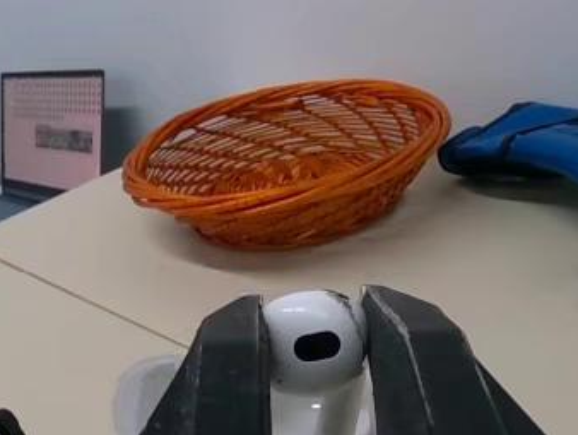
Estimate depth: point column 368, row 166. That's 49.3 cm.
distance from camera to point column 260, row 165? Point column 260, row 165 sits about 68.6 cm away.
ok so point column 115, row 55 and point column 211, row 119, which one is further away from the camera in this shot Point column 115, row 55 sits farther back.
